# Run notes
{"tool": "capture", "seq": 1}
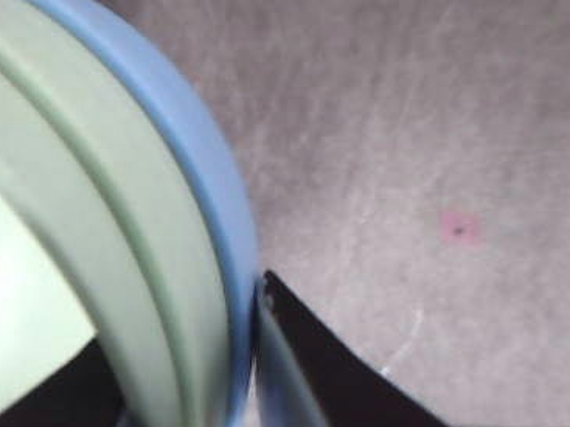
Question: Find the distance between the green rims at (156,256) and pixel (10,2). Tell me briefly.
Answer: Straight-line distance, the green rims at (156,256) to pixel (10,2): 4 cm.

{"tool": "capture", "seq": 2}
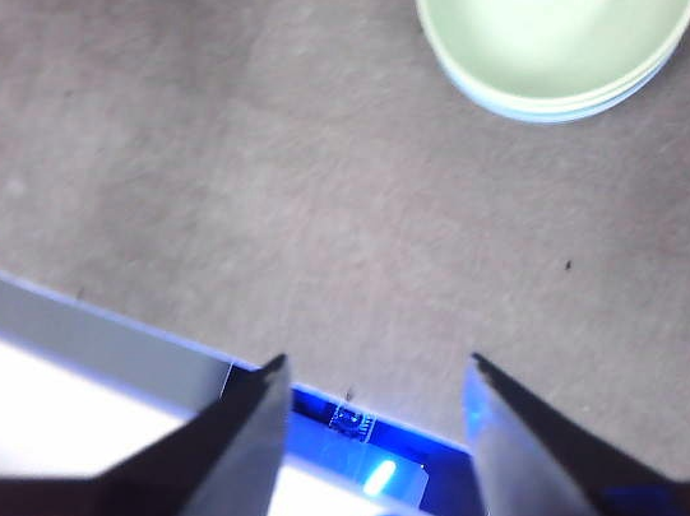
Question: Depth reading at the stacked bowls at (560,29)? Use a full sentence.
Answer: Seen from the camera, the stacked bowls at (560,29) lie at a depth of 35 cm.

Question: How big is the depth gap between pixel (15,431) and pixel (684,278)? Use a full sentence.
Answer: From the camera, pixel (15,431) is more distant than pixel (684,278) by 12 cm.

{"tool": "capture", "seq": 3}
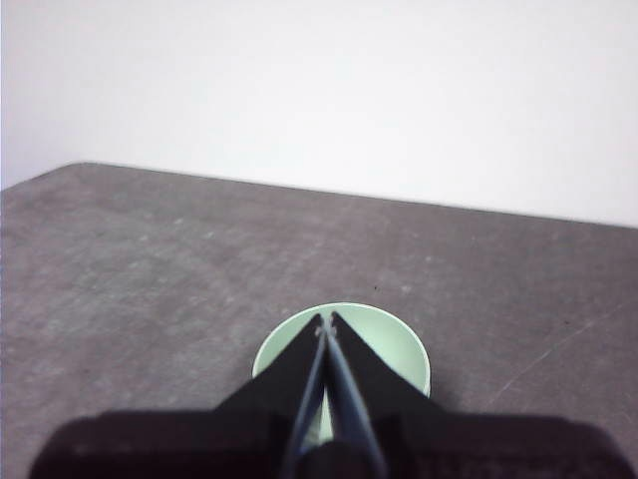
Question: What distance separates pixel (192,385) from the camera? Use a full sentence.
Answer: Pixel (192,385) has a depth from the camera of 44 cm.

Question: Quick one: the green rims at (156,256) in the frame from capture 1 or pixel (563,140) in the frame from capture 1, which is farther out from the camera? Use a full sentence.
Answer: Seen from the camera, of pixel (563,140) in the frame from capture 1 and the green rims at (156,256) in the frame from capture 1 the further one is pixel (563,140) in the frame from capture 1.

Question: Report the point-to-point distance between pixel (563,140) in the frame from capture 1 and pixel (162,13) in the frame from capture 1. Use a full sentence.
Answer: In the real scene, pixel (563,140) in the frame from capture 1 and pixel (162,13) in the frame from capture 1 are separated by 11 cm, point to point.

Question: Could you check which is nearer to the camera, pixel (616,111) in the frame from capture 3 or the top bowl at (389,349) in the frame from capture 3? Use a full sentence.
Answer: Comparing how far pixel (616,111) in the frame from capture 3 and the top bowl at (389,349) in the frame from capture 3 are from the camera, the nearer is the top bowl at (389,349) in the frame from capture 3.

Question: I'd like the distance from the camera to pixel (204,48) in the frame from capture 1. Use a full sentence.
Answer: Looking through the camera, pixel (204,48) in the frame from capture 1 is about 19 cm away.

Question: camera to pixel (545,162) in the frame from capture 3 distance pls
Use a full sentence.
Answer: Looking through the camera, pixel (545,162) in the frame from capture 3 is about 70 cm away.

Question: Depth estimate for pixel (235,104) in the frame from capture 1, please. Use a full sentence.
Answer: From where the picture was taken, pixel (235,104) in the frame from capture 1 is about 19 cm away.

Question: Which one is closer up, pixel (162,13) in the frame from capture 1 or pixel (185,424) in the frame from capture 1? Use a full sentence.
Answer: Of the two, pixel (162,13) in the frame from capture 1 and pixel (185,424) in the frame from capture 1, the one nearest the camera is pixel (185,424) in the frame from capture 1.

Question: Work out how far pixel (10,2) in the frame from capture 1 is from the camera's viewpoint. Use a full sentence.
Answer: From where the picture was taken, pixel (10,2) in the frame from capture 1 is about 10 cm away.

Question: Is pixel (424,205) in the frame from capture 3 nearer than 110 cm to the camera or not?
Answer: Yes.

